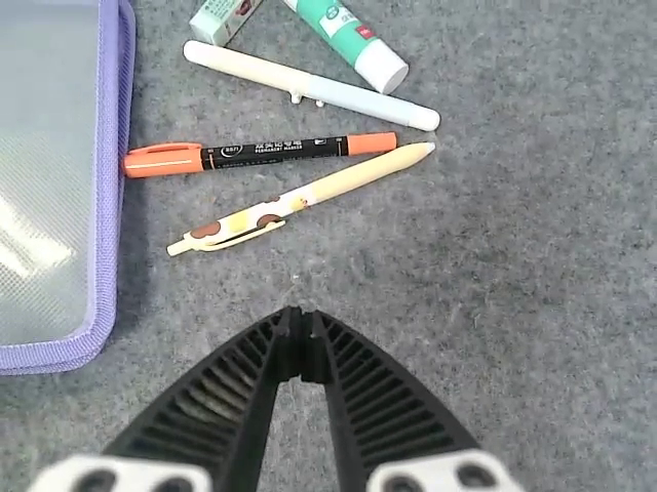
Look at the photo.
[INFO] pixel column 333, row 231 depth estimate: 24.6cm
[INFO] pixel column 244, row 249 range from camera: 24.4cm
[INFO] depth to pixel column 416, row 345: 23.0cm
